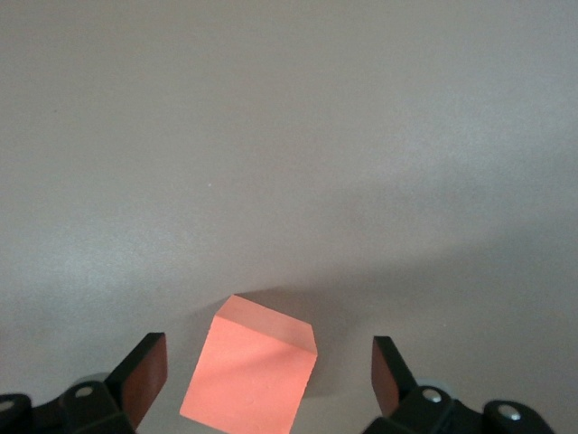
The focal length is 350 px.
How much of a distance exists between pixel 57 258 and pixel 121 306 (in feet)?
0.197

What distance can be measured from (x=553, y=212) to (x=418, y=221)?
99 mm

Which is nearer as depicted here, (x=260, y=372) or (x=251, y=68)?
(x=260, y=372)

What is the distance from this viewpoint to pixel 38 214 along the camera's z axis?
0.845 ft

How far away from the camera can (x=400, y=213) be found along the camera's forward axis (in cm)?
25.5

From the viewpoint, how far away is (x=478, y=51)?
257mm

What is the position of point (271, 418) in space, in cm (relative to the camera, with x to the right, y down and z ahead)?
(-1.1, 11.1, 19.5)

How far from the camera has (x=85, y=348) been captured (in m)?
0.256

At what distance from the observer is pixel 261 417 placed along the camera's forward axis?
195 millimetres

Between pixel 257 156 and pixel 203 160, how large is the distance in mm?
40

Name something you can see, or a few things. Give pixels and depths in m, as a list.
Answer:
- orange block (251, 375): 0.195 m

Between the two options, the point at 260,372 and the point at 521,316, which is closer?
the point at 260,372

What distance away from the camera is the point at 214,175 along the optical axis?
0.843ft

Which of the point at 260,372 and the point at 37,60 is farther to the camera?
the point at 37,60

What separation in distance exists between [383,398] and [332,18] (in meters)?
0.251

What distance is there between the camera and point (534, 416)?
9.5 cm

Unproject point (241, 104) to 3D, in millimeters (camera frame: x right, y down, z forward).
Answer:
(-37, -86, 258)

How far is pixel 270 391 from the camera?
0.641 ft
